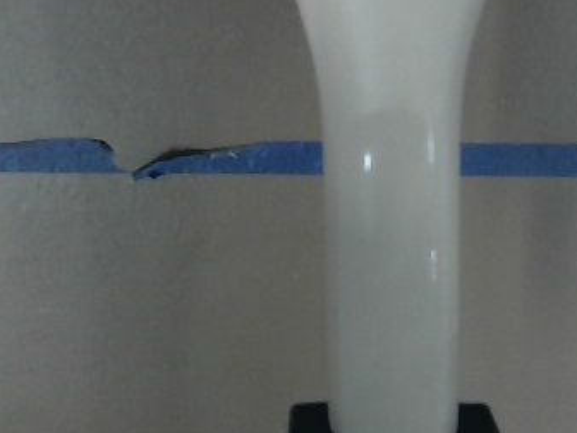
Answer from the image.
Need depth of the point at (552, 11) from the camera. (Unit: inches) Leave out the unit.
7.4
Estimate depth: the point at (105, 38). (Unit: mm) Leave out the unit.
194
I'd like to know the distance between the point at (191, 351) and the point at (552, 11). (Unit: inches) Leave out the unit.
5.6
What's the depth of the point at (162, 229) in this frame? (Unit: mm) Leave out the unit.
222
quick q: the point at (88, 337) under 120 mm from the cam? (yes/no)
no
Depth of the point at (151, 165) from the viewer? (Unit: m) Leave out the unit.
0.211
